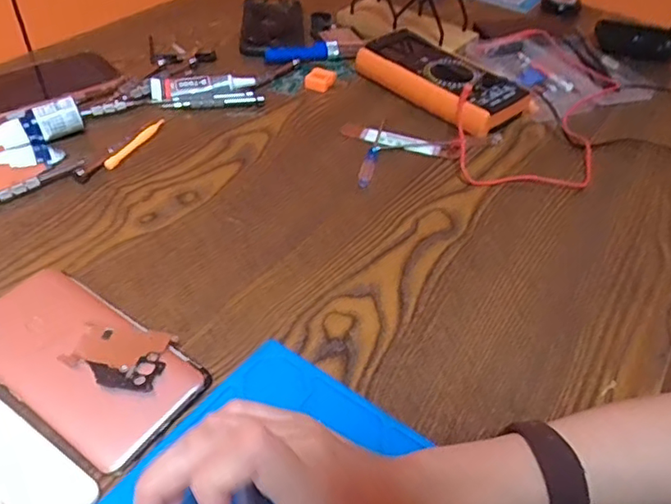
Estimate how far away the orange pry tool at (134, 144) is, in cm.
52.2
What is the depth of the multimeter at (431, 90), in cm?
62.1
